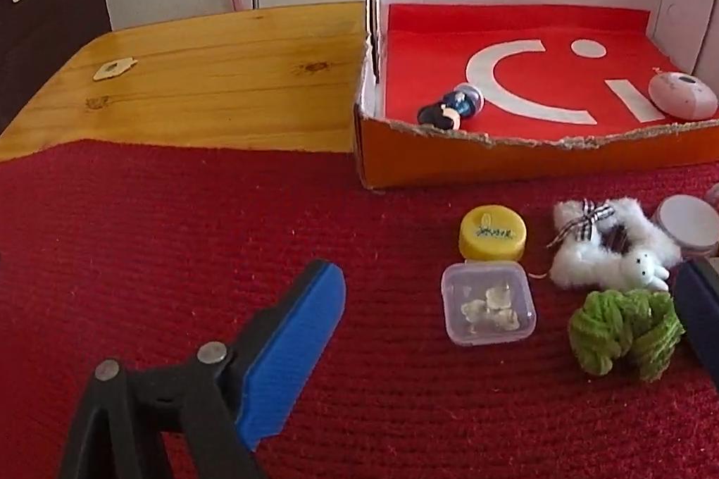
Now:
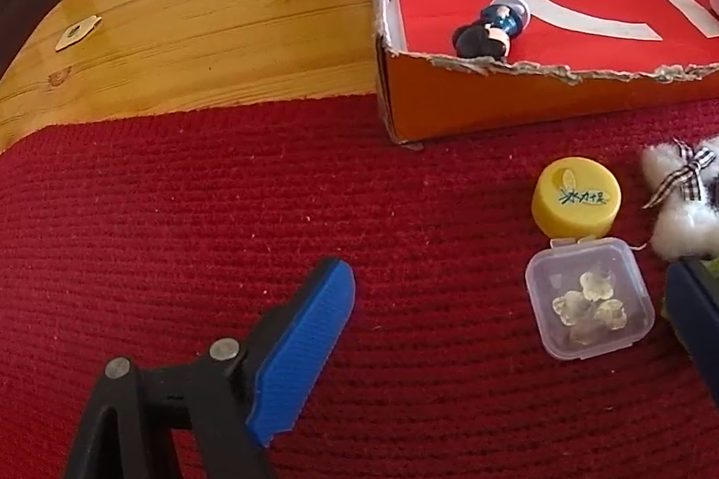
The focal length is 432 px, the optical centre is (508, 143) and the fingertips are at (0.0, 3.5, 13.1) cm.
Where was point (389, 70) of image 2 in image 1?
[362, 131]
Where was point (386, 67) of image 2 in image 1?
[360, 129]
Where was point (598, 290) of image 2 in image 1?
[499, 301]
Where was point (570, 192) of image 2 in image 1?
[485, 228]
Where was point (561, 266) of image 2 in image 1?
[469, 279]
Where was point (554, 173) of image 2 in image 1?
[475, 215]
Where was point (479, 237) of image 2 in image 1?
[418, 257]
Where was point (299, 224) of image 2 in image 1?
[286, 235]
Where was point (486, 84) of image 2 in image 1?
[427, 144]
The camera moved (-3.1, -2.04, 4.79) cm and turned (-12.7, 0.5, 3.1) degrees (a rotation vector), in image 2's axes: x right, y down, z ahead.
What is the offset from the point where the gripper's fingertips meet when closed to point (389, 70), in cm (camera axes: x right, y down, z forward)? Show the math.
Match in image 1: (362, 131)
Lens distortion: too large to triangulate
Estimated depth ≈ 13.4 cm
Right of the camera ≈ -3.8 cm
Down from the camera ≈ -2.4 cm
Offset = (right, down, depth) - fingertips = (-3.8, -2.4, 13.4) - (0.0, 3.5, 13.1) = (-3.8, -5.9, 0.3) cm
Would closing now pinch that exact spot? no
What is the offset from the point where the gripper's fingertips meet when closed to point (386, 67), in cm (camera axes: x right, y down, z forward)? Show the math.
Match in image 1: (360, 129)
Lens distortion: too large to triangulate
Estimated depth ≈ 13.5 cm
Right of the camera ≈ -4.0 cm
Down from the camera ≈ -2.5 cm
Offset = (right, down, depth) - fingertips = (-4.0, -2.5, 13.5) - (0.0, 3.5, 13.1) = (-4.0, -6.0, 0.4) cm
Would closing now pinch that exact spot? no
